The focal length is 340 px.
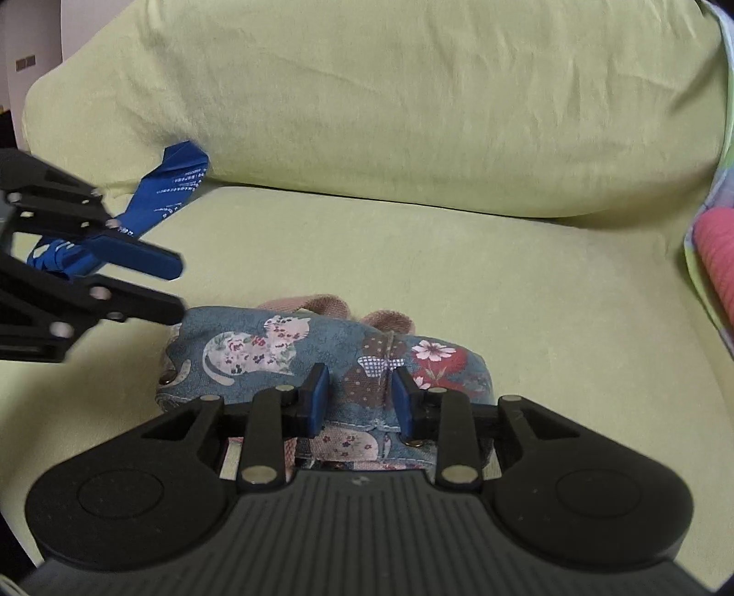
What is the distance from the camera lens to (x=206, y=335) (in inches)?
6.60

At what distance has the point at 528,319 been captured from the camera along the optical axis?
0.251 m

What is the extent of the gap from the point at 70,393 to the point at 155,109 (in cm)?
58.9

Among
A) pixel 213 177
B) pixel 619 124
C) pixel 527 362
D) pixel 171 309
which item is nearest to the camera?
pixel 171 309

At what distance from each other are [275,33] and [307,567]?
1.801 ft

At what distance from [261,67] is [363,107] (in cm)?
17.7

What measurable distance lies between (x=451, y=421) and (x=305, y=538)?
0.152ft

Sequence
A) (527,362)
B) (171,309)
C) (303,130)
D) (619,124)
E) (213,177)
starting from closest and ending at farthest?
(171,309) → (527,362) → (619,124) → (303,130) → (213,177)

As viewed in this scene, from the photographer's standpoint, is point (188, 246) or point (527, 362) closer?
point (527, 362)

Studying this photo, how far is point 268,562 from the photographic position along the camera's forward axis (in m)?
0.037

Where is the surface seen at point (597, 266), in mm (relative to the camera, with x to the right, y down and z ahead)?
(272, -35, 323)

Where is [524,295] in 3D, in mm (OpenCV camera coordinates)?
(145, -1, 276)

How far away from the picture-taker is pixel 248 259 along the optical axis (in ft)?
1.087

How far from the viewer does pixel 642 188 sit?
335 mm

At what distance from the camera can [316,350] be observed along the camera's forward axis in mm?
145

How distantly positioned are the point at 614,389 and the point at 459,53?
391 mm

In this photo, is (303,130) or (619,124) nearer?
(619,124)

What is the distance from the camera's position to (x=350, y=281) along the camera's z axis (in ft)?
0.968

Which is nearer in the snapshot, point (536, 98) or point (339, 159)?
point (536, 98)

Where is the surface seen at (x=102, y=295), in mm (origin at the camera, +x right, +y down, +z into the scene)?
(-99, -1, 106)

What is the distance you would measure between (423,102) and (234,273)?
0.985ft

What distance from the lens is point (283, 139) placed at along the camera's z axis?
465 millimetres

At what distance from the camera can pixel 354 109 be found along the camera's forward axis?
1.326 feet
